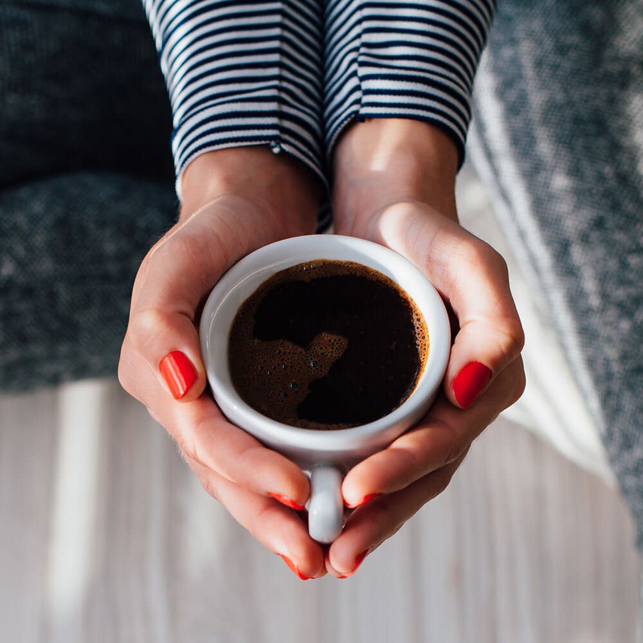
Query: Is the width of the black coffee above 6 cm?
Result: yep
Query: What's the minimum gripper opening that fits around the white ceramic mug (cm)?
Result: 8.2 cm
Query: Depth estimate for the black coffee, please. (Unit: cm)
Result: 35.6 cm
